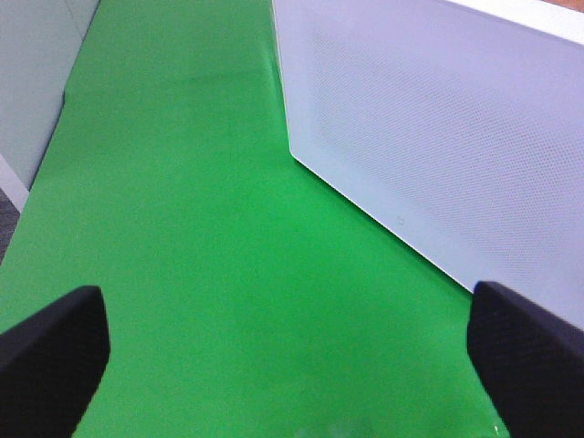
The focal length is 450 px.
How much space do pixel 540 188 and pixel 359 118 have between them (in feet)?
0.541

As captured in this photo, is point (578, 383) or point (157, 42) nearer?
point (578, 383)

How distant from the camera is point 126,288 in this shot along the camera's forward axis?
0.455 metres

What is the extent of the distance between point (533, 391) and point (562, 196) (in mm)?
227

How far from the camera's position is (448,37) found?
0.959ft

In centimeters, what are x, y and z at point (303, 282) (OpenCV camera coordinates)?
(1.3, 8.1, 43.8)

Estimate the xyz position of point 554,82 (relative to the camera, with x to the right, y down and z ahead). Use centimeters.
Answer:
(14.6, -6.5, 25.2)

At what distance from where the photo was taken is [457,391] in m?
0.355

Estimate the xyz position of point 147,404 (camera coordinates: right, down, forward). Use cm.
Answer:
(-11.7, 16.8, 37.3)

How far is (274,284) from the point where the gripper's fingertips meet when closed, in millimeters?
324

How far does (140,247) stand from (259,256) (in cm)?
13.4

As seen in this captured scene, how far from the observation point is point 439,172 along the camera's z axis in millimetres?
362

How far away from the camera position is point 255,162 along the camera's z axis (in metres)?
0.568

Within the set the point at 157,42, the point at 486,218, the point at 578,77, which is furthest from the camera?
the point at 157,42

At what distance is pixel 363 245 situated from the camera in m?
0.462

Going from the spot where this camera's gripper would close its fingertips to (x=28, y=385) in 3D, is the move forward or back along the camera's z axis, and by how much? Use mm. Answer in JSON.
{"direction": "back", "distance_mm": 35}

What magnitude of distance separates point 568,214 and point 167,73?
62.7cm

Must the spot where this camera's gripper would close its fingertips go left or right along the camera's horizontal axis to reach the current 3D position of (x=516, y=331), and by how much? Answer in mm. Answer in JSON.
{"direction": "right", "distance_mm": 50}

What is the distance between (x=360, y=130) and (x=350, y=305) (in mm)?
162

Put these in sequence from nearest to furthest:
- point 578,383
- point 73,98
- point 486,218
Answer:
1. point 578,383
2. point 486,218
3. point 73,98

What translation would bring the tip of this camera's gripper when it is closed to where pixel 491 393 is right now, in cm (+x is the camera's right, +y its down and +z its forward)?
(4.9, 1.6, -0.9)

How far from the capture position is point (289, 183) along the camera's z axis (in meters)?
0.534

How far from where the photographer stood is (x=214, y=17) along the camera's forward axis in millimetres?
865

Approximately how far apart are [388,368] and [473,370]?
0.219 feet

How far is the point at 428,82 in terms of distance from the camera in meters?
0.324

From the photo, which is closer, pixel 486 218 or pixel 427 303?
pixel 486 218
